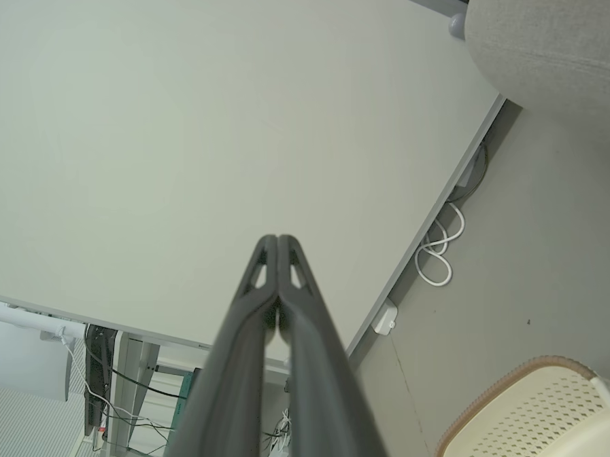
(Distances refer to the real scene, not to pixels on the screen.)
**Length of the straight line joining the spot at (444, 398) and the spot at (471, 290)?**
235 millimetres

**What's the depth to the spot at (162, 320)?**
916 millimetres

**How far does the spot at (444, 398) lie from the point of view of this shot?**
714 millimetres

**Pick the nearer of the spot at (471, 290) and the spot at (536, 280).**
the spot at (536, 280)

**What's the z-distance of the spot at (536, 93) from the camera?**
310 millimetres

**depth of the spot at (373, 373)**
1001 millimetres

